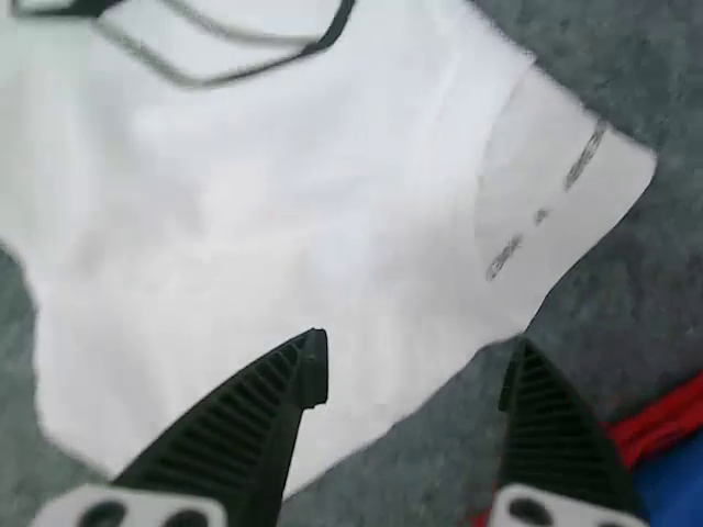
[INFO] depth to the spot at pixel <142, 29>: 16.3 cm.
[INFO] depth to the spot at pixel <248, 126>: 17.1 cm.
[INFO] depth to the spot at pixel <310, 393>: 12.1 cm.
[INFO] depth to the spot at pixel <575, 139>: 18.3 cm.
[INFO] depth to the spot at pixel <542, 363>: 11.5 cm.
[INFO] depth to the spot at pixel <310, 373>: 12.0 cm.
